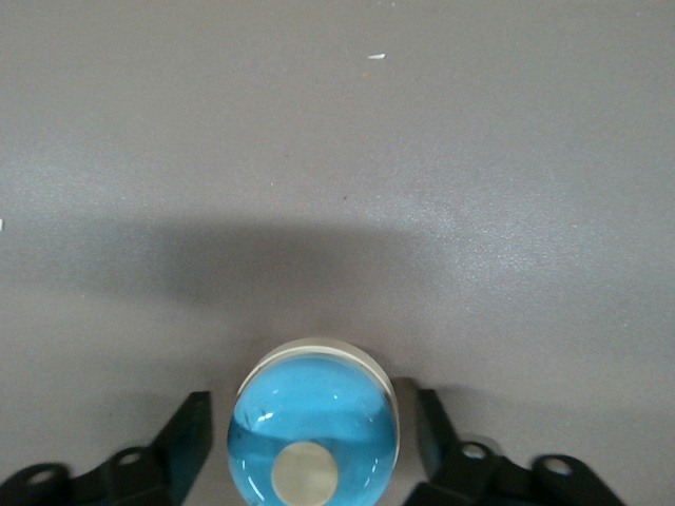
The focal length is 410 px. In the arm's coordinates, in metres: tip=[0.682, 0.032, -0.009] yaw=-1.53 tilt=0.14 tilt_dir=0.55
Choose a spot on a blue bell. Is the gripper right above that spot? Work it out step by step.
Blue bell: at (313, 425)
Going straight down, the gripper lands at: (313, 403)
Offset right in the picture ≈ 0.005 m
Offset up in the picture ≈ 0.008 m (as if seen from straight overhead; perspective puts the point's pixel below the landing spot)
Picture right, in the arm's axes = (cos(yaw), sin(yaw)) = (cos(-1.53), sin(-1.53)) = (0.041, -0.999)
Picture up, in the arm's axes = (-sin(yaw), cos(yaw)) = (0.999, 0.041)
Move = offset right × picture right + offset up × picture up = 0.005 × (0.041, -0.999) + 0.008 × (0.999, 0.041) = (0.008, -0.005) m
New position = tip + move = (0.682, 0.032) + (0.008, -0.005) = (0.690, 0.027) m
Length of the move = √(0.008² + (-0.005)²) = 0.009 m
Lined up (within 0.02 m)? 0.009 < 0.02, so yes
